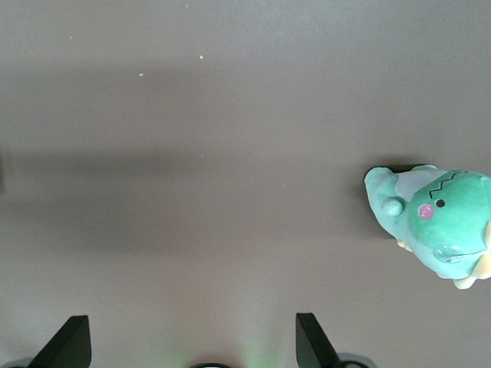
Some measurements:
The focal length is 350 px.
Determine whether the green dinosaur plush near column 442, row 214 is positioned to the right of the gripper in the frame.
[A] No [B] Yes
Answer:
B
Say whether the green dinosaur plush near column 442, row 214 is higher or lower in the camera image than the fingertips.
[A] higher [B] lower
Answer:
A
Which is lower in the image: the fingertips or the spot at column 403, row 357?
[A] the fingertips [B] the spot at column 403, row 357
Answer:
B
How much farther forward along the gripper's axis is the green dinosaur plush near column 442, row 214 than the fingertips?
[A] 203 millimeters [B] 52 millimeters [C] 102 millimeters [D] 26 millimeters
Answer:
A
